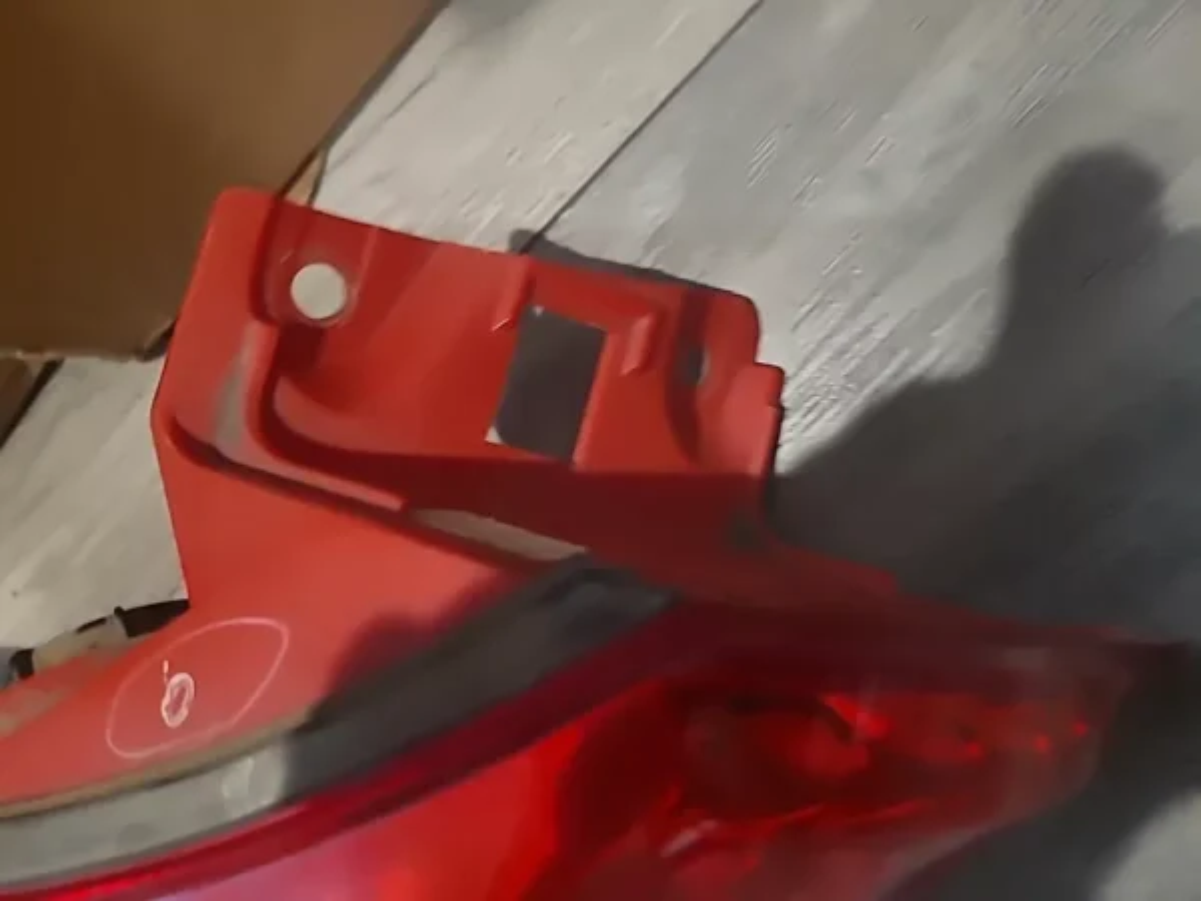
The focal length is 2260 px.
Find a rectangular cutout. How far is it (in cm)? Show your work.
Position in the image: (547, 385)
Edge pixels: (531, 451), (565, 317)
Size in the image = √((565 − 531)² + (451 − 317)²) = 138 px
True size ≈ 2.2 cm
Depth = focal length × true size ÷ size in the image = 2260 × 2.2 ÷ 138 = 36.0 cm
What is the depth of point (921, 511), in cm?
34.1
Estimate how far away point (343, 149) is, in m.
0.372
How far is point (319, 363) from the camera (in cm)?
29.6
